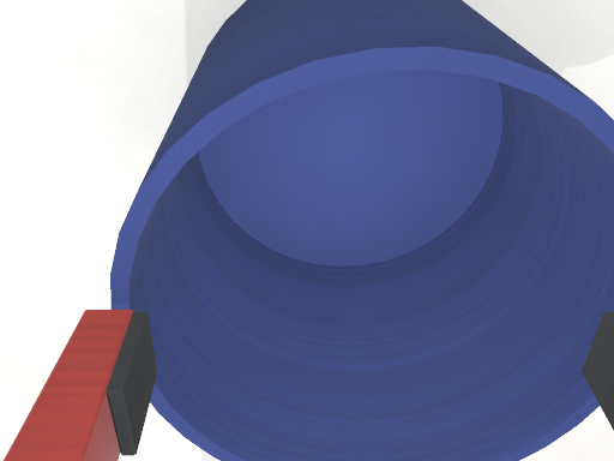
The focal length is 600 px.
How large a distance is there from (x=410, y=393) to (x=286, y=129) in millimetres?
77

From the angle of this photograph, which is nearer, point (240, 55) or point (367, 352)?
point (240, 55)

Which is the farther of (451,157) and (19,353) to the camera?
(19,353)

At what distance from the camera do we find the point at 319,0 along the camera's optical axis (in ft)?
0.362

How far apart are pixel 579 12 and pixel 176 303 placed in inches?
4.94

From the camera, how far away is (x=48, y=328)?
0.206 metres

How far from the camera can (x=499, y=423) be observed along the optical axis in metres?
0.124

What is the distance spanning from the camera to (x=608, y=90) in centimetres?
16.6

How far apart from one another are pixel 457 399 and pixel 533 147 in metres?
0.062

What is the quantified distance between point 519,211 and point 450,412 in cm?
5.4

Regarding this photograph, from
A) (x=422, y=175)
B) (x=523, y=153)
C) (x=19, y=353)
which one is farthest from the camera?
(x=19, y=353)

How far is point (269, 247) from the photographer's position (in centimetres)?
18.6

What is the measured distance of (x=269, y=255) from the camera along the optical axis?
183 millimetres

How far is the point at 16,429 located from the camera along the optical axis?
231mm

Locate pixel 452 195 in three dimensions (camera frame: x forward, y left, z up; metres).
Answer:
(0.178, -0.043, 0.011)

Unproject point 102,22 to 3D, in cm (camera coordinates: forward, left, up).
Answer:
(15.4, 5.3, 5.4)

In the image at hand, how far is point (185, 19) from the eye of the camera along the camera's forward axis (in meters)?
0.154

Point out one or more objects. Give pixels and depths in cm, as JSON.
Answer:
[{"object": "mug", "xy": [372, 239], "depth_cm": 18.5}]
